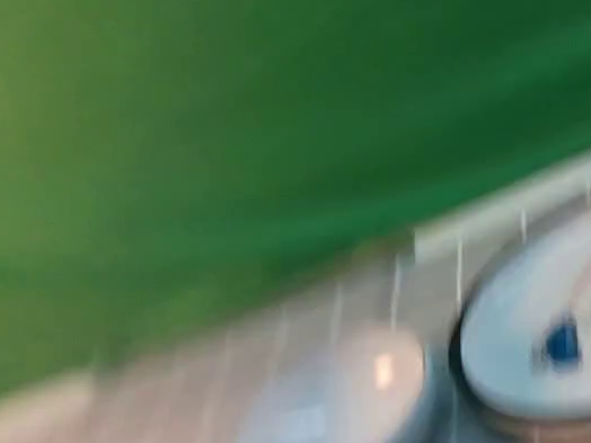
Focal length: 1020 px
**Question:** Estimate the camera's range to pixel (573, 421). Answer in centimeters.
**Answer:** 45.9 cm

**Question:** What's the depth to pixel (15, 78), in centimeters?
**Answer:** 75.5 cm

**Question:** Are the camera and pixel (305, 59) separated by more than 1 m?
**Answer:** no

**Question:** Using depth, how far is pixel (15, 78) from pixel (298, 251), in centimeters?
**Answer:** 23.1 cm

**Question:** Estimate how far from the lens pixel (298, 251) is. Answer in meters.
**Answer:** 0.772 m

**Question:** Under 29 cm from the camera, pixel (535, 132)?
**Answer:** no

